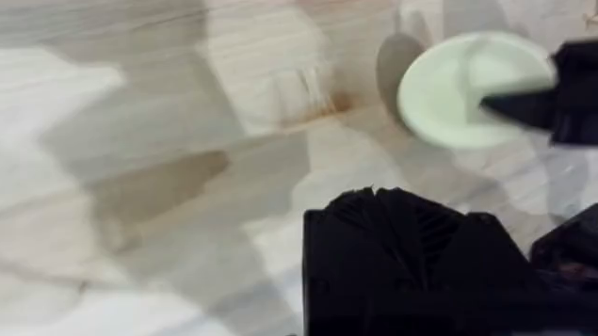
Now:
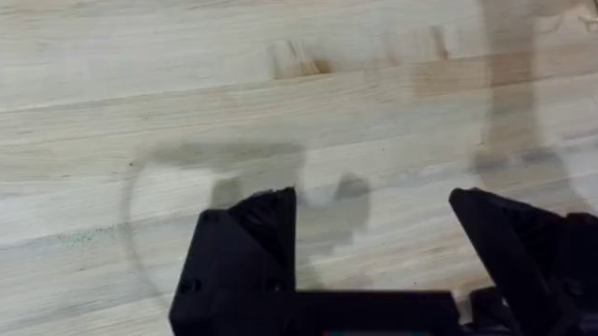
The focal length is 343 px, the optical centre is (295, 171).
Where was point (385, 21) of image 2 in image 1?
[413, 31]
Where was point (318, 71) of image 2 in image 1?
[336, 108]
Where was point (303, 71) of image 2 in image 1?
[318, 111]
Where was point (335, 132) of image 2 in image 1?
[352, 184]
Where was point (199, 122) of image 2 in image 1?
[180, 207]
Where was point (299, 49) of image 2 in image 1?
[313, 81]
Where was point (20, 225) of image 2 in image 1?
out of view
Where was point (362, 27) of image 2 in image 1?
[387, 43]
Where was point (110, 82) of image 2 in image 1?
[17, 172]
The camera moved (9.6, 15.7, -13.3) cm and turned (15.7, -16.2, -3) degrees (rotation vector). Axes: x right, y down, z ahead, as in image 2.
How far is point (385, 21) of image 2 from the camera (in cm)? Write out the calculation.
In image 1: (413, 31)
Lens distortion: small
Corrected for the turn = (413, 31) rotated by (-15.7, 16.2, 3) degrees = (529, 129)
Disparity in x = 529 - 385 = 144 px
Pixels from centre = 529 - 295 = 234 px
Depth = (focal length * move right - pixels from centre * move ahead) / disparity = (343 * 9.6 - 234 * (-13.3)) / 144 = (3292.8 - (-3112.2)) / 144 = 6405 / 144 = 44.5 cm
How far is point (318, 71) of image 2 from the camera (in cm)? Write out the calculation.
In image 1: (336, 108)
Lens distortion: small
Corrected for the turn = (336, 108) rotated by (-15.7, 16.2, 3) degrees = (441, 207)
Disparity in y = 207 - 71 = 136 px
Pixels from centre = 207 - 171 = 36 px
Depth = (focal length * move down - pixels from centre * move ahead) / disparity = (343 * 15.7 - 36 * (-13.3)) / 136 = (5385.1 - (-478.8)) / 136 = 5863.9 / 136 = 43.1 cm
